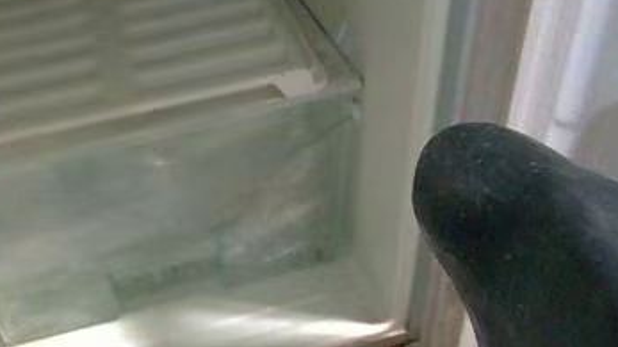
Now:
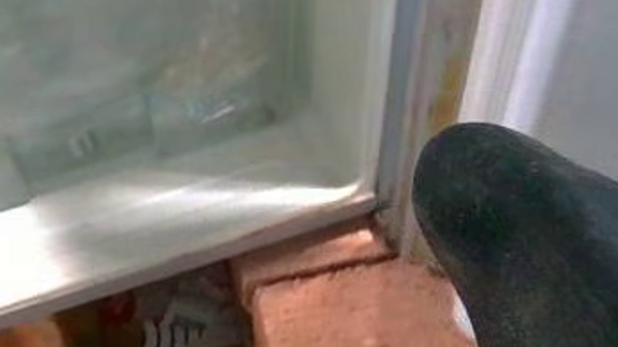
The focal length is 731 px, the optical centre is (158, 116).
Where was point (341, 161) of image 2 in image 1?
[377, 300]
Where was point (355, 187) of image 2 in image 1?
[389, 324]
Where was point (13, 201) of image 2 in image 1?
[105, 317]
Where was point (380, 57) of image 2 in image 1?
[411, 235]
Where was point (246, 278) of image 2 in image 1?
out of view
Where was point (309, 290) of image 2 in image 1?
out of view
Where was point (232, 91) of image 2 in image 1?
[289, 237]
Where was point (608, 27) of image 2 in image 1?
hidden
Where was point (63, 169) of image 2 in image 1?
[148, 293]
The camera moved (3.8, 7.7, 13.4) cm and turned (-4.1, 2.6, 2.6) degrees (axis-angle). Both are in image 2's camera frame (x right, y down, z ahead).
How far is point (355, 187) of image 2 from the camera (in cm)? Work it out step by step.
Match in image 1: (389, 324)
Lens distortion: small
Without the rotation = (389, 324) rotated by (4.1, -2.6, -2.6) degrees = (357, 257)
Shift in y = 257 − 187 = 70 px
Pixels from centre = 257 − 116 = 141 px
Depth = (focal length × move down − pixels from centre × move ahead) / shift = (731 × 7.7 − 141 × 13.4) / 70 = (5628.7 − 1889.4) / 70 = 3739.3 / 70 = 53.4 cm
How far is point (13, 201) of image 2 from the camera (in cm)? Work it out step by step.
Match in image 1: (105, 317)
Lens distortion: small
Without the rotation = (105, 317) rotated by (4.1, -2.6, -2.6) degrees = (81, 265)
Shift in x = 81 − 13 = 68 px
Pixels from centre = 81 − 158 = -77 px
Depth = (focal length × move right − pixels from centre × move ahead) / shift = (731 × 3.8 − (-77) × 13.4) / 68 = (2777.8 − (-1031.8)) / 68 = 3809.6 / 68 = 56.0 cm
